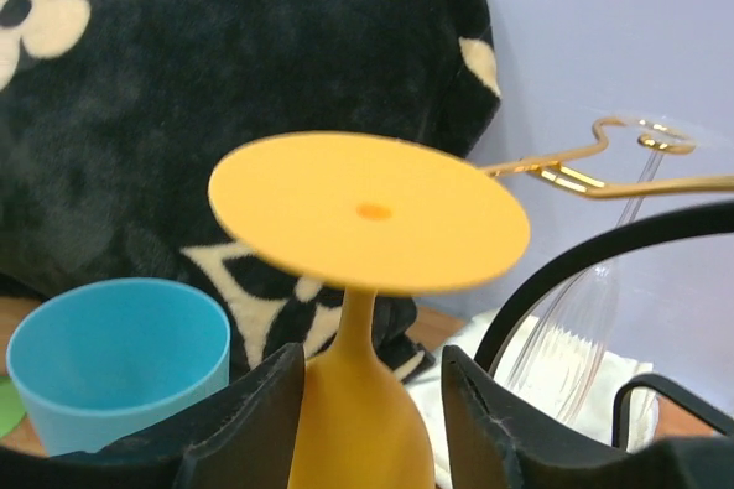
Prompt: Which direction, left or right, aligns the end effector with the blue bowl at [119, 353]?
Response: Left.

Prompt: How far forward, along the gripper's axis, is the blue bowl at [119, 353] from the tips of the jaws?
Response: 4.8 centimetres.

